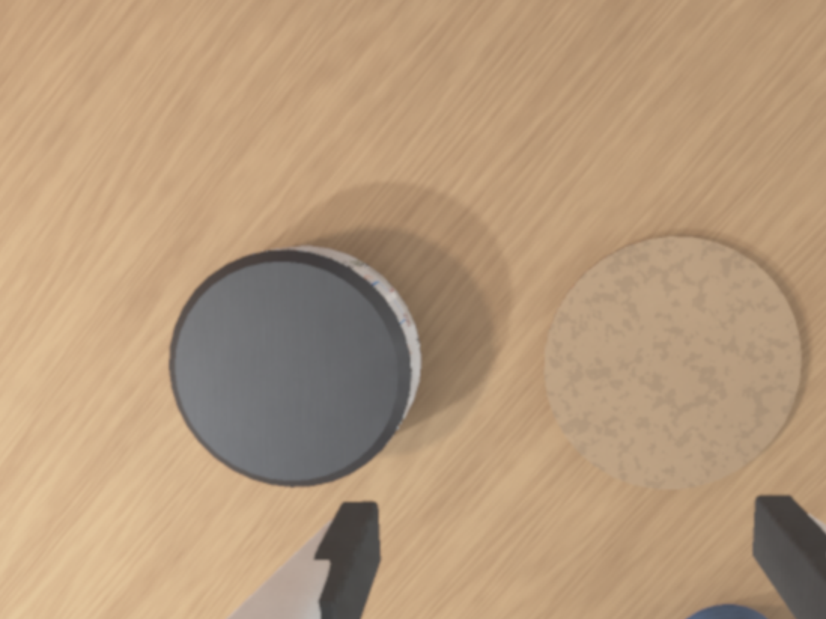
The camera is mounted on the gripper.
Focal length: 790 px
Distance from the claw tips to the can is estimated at 160 millimeters.
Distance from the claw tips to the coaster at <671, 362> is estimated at 173 millimeters.
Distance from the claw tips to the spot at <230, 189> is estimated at 216 millimeters.
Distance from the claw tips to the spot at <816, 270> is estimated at 203 millimeters.
